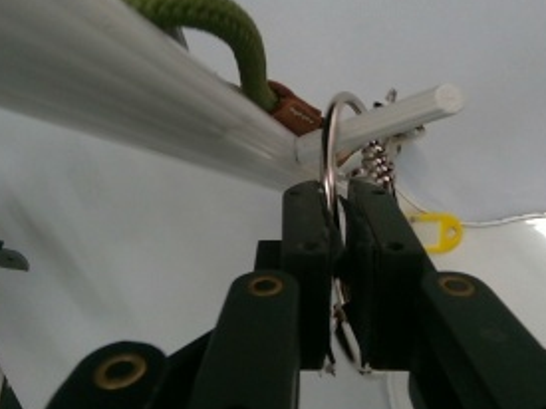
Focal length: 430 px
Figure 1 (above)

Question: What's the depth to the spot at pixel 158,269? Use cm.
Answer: 30.6 centimeters.

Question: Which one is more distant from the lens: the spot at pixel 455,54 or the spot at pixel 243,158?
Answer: The spot at pixel 455,54.

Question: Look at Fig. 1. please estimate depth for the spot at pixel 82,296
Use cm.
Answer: 32.7 centimeters.

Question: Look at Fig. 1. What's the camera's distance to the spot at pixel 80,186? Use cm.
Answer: 33.4 centimeters.

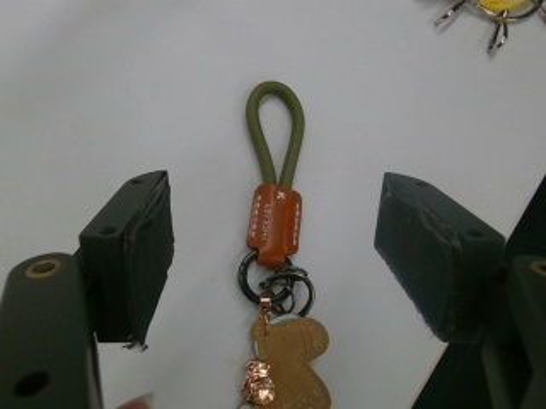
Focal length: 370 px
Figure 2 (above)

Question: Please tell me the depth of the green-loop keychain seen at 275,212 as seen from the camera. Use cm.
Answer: 18.1 centimeters.

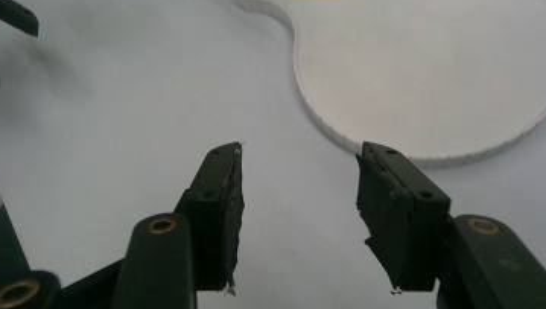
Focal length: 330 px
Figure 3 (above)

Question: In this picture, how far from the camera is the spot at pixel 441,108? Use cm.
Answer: 19.7 centimeters.

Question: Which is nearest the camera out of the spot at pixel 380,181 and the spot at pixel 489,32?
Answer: The spot at pixel 380,181.

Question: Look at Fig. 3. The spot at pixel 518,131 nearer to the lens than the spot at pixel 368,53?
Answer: Yes.

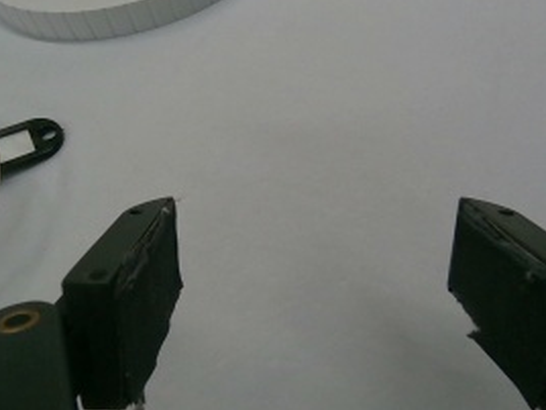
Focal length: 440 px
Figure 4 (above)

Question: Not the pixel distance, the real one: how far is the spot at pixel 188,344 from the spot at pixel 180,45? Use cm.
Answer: 13.9 centimeters.

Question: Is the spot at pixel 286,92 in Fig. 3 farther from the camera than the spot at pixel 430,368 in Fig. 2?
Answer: Yes.

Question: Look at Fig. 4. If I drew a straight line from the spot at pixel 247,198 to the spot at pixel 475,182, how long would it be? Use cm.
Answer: 7.8 centimeters.

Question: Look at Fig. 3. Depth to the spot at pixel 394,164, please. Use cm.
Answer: 8.7 centimeters.

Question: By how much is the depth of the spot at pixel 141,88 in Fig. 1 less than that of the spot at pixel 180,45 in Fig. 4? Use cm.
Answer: 14.1 centimeters.

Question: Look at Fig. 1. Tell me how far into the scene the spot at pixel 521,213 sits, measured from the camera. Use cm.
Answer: 22.5 centimeters.

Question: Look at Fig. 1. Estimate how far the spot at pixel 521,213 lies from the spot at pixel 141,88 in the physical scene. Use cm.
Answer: 22.2 centimeters.

